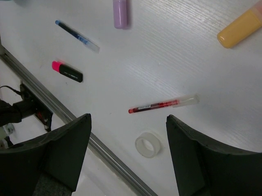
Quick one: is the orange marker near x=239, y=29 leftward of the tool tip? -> No
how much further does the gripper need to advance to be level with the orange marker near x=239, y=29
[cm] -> Still 9.8 cm.
